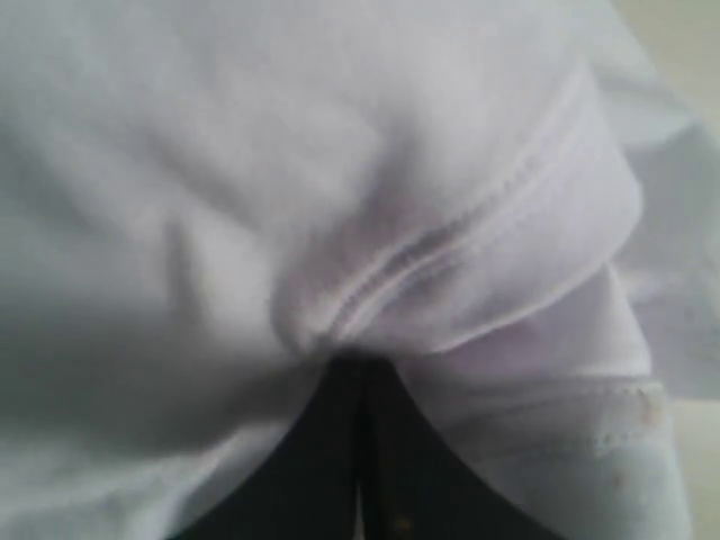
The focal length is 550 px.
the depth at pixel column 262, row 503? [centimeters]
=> 6.7 centimeters
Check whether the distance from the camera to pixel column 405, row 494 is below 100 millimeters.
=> yes
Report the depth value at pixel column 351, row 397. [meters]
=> 0.098 meters
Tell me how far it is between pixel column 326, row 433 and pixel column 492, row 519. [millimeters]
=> 30 millimeters
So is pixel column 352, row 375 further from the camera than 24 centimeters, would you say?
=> no
